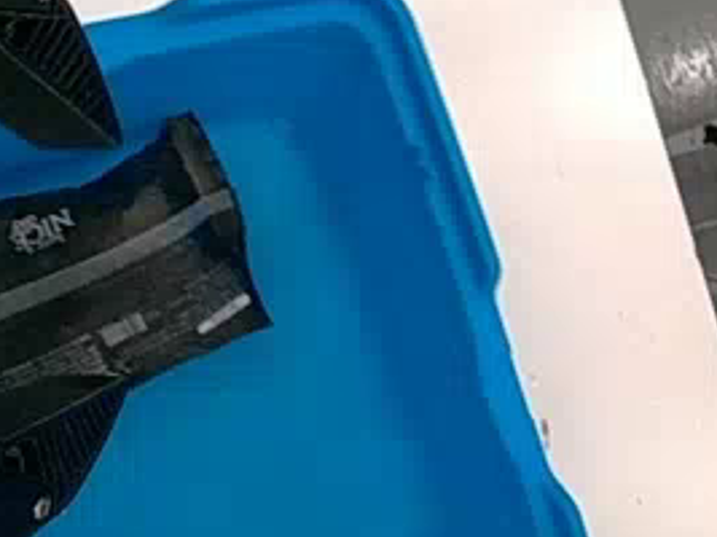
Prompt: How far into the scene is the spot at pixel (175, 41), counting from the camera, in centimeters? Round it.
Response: roughly 18 cm

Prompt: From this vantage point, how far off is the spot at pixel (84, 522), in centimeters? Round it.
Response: roughly 22 cm

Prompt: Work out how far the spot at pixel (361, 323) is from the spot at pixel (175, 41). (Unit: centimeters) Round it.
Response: roughly 14 cm

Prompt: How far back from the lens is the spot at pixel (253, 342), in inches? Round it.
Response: roughly 10 in

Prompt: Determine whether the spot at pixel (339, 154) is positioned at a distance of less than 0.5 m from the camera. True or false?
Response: true

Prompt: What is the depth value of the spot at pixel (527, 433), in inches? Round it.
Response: roughly 9 in

